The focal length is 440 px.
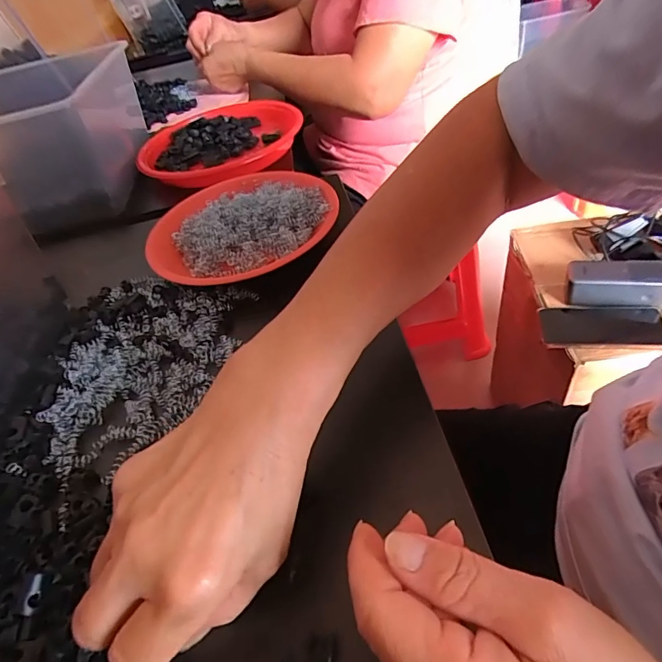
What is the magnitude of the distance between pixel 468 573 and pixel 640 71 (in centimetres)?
23.3

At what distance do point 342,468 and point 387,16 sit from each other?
0.667m

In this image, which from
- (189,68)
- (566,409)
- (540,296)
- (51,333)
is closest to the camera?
(51,333)

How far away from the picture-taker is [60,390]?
339 millimetres

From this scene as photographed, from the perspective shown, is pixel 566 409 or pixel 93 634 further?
pixel 566 409

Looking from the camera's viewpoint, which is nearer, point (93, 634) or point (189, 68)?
point (93, 634)

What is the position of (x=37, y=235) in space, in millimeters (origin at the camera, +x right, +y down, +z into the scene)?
(-391, -128, 585)

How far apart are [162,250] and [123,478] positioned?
29.5 centimetres

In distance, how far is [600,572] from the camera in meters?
0.303

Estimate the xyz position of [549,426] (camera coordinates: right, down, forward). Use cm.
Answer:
(24.8, 10.9, 50.0)

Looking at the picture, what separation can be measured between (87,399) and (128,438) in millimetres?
56

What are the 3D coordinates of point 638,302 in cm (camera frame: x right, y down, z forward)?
(44.1, -4.0, 62.9)

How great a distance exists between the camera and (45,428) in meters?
0.315

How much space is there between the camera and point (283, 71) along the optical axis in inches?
28.29

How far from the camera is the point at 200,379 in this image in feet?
1.098

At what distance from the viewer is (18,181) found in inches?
20.25

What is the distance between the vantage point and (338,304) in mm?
219

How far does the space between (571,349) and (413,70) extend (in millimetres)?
489

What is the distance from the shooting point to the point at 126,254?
536 millimetres

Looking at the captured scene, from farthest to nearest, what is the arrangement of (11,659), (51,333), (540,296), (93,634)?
(540,296) → (51,333) → (11,659) → (93,634)

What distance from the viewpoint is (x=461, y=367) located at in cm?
124.9

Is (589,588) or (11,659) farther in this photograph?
(589,588)

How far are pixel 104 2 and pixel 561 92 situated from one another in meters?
1.668
